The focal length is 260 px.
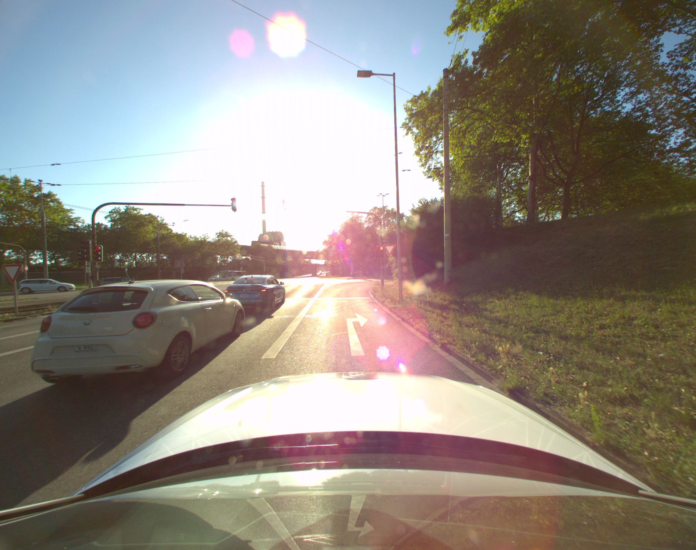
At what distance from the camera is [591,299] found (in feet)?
20.3

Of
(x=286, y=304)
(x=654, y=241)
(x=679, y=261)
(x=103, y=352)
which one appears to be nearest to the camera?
(x=103, y=352)

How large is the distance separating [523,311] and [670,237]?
593 cm

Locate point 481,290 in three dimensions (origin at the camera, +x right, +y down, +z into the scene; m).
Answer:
(4.87, 0.66, 9.83)

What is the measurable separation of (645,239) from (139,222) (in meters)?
78.2

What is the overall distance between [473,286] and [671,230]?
240 inches

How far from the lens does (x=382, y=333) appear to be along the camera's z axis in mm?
6462

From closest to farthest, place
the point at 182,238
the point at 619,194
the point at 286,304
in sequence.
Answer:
the point at 286,304
the point at 619,194
the point at 182,238

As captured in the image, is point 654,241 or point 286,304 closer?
point 654,241

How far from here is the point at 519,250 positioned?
1361 cm

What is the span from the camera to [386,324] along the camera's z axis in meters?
7.53

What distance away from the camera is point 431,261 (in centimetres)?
1712

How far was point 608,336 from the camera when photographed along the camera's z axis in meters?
4.42

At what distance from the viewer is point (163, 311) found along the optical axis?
3783 mm

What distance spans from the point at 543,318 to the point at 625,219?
9097 millimetres

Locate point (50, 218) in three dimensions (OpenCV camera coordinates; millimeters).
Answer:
(-45430, -8151, 39190)

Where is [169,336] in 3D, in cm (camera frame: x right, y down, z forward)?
(-262, 89, 372)

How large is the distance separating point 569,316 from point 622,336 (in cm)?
131

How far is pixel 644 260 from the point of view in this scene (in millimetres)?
7257

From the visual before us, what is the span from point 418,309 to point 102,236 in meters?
84.6

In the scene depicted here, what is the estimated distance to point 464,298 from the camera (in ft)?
31.6

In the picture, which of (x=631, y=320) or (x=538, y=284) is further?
(x=538, y=284)
